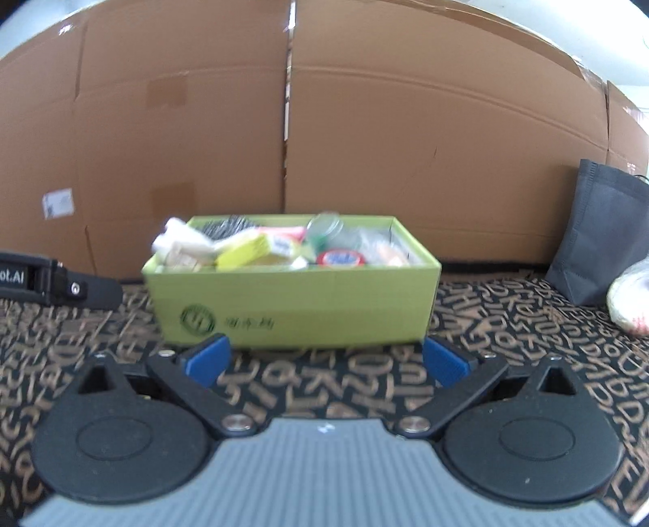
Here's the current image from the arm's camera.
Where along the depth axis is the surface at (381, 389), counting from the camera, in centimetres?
23.2
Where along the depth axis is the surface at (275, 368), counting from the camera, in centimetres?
25.5
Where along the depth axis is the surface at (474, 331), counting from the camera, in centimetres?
31.2
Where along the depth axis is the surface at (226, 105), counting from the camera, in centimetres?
34.8
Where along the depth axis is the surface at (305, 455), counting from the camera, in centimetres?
4.7
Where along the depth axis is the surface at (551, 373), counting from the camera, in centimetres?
6.8
